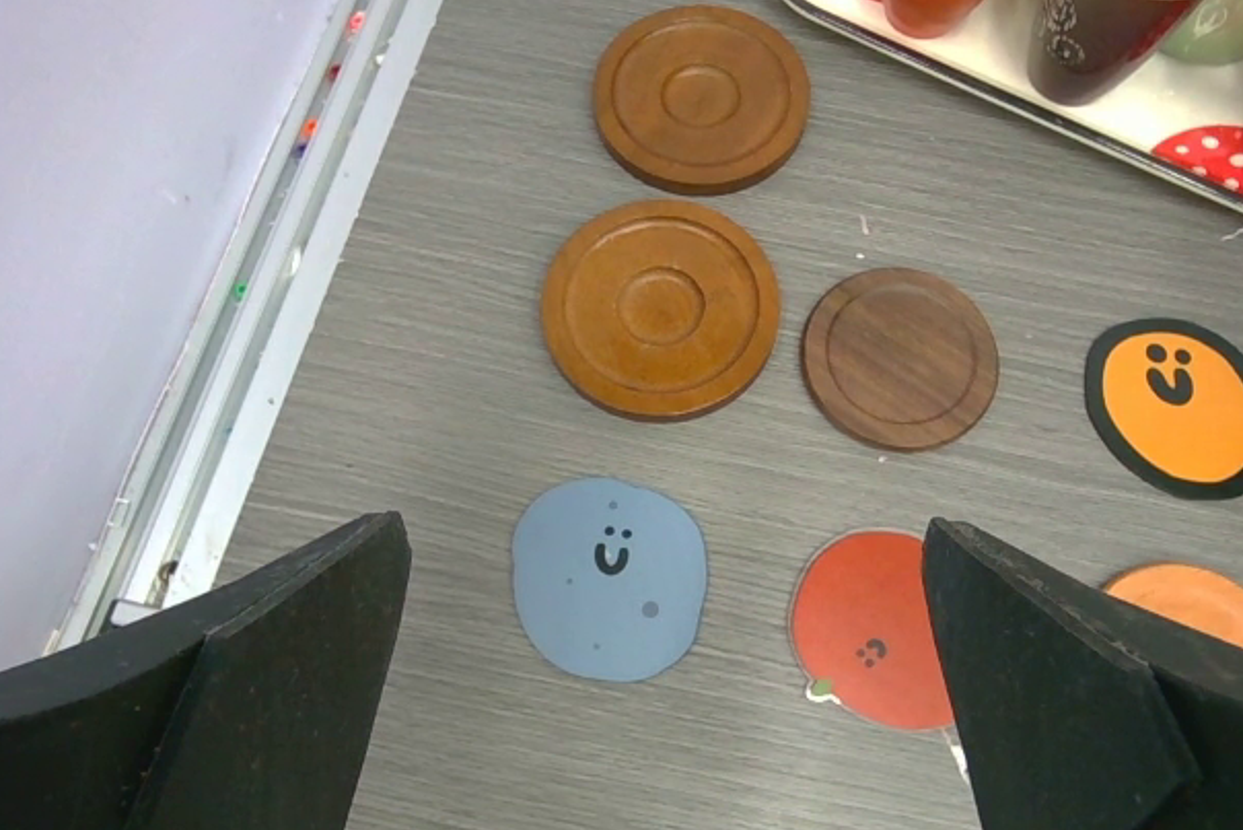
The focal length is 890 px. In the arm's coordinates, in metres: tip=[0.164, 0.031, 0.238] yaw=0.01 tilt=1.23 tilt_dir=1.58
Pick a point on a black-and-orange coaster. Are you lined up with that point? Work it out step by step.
Black-and-orange coaster: pixel (1178, 404)
Spot straight below the gripper: (666, 665)
Offset right in the image ~ 0.232 m
Offset up in the image ~ 0.113 m
Image right, in the arm's axes = (cos(yaw), sin(yaw)) = (cos(0.01), sin(0.01)) = (1.000, 0.010)
Image up, in the arm's axes = (-sin(yaw), cos(yaw)) = (-0.010, 1.000)
Move = offset right * image right + offset up * image up = 0.232 * (1.000, 0.010) + 0.113 * (-0.010, 1.000) = (0.231, 0.115) m
Target = tip + move = (0.164, 0.031) + (0.231, 0.115) = (0.395, 0.146) m
Distance to move = sqrt(0.231**2 + 0.115**2) = 0.258 m
Lined up (within 0.02 m)? 0.258 >= 0.02, so no
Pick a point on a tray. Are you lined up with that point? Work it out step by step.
Tray: pixel (1190, 114)
Spot straight below the gripper: (666, 665)
Offset right in the image ~ 0.268 m
Offset up in the image ~ 0.270 m
Image right, in the arm's axes = (cos(yaw), sin(yaw)) = (cos(0.01), sin(0.01)) = (1.000, 0.010)
Image up, in the arm's axes = (-sin(yaw), cos(yaw)) = (-0.010, 1.000)
Move = offset right * image right + offset up * image up = 0.268 * (1.000, 0.010) + 0.270 * (-0.010, 1.000) = (0.265, 0.273) m
Target = tip + move = (0.164, 0.031) + (0.265, 0.273) = (0.429, 0.304) m
Distance to move = sqrt(0.265**2 + 0.273**2) = 0.380 m
Lined up (within 0.02 m)? 0.380 >= 0.02, so no
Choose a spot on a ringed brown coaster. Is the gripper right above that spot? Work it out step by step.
Ringed brown coaster: pixel (700, 75)
Spot straight below the gripper: (666, 665)
Offset right in the image ~ 0.018 m
Offset up in the image ~ 0.290 m
Image right, in the arm's axes = (cos(yaw), sin(yaw)) = (cos(0.01), sin(0.01)) = (1.000, 0.010)
Image up, in the arm's axes = (-sin(yaw), cos(yaw)) = (-0.010, 1.000)
Move = offset right * image right + offset up * image up = 0.018 * (1.000, 0.010) + 0.290 * (-0.010, 1.000) = (0.015, 0.290) m
Target = tip + move = (0.164, 0.031) + (0.015, 0.290) = (0.179, 0.321) m
Distance to move = sqrt(0.015**2 + 0.290**2) = 0.290 m
Lined up (within 0.02 m)? 0.290 >= 0.02, so no
